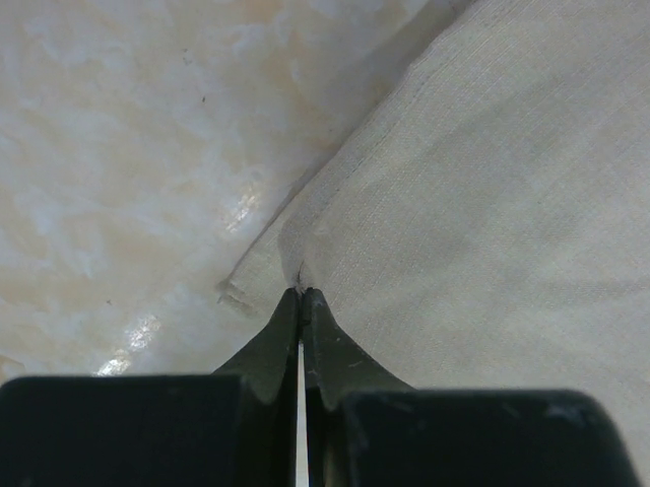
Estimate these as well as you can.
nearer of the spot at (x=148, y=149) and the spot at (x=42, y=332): The spot at (x=148, y=149)
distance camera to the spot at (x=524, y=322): 0.211 m
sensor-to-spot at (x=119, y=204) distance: 0.198 m
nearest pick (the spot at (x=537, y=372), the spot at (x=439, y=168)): The spot at (x=439, y=168)
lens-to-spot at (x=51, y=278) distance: 0.212 m
